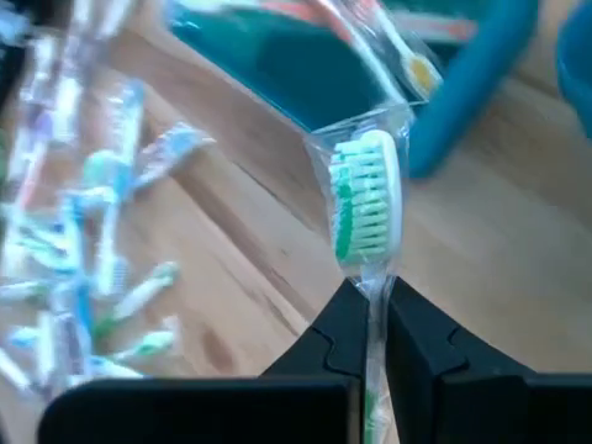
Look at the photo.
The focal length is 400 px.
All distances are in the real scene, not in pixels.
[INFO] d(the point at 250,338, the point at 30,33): 45.3 cm
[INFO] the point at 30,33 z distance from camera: 48.2 cm
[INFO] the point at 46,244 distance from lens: 38.7 cm
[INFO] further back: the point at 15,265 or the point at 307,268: the point at 15,265
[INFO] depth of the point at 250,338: 26.0 cm
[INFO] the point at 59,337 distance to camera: 34.4 cm
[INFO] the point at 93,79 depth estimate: 41.0 cm
